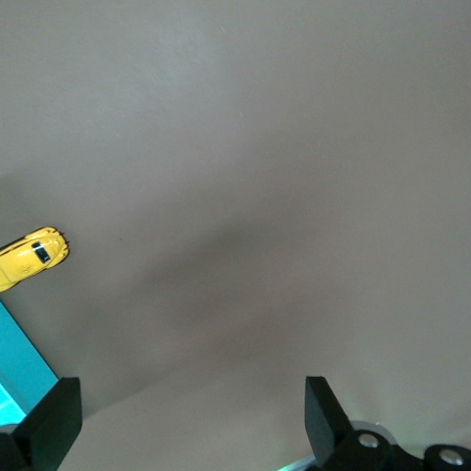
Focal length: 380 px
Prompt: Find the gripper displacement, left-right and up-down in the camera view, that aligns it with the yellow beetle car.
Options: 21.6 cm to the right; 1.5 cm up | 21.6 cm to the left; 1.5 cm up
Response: 21.6 cm to the left; 1.5 cm up

